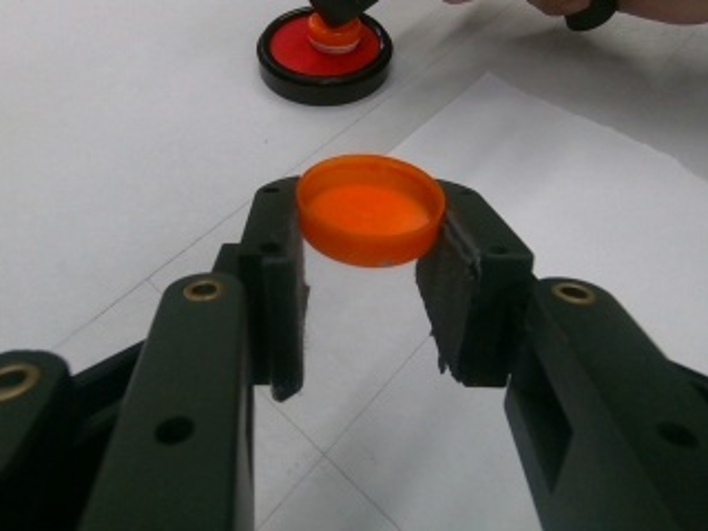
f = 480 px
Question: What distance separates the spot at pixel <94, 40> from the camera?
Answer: 25.9 cm

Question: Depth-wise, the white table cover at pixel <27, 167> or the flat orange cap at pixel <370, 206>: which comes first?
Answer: the flat orange cap

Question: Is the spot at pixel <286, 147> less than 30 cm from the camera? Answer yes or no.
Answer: yes

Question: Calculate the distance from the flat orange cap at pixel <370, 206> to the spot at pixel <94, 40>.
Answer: 23.9 cm

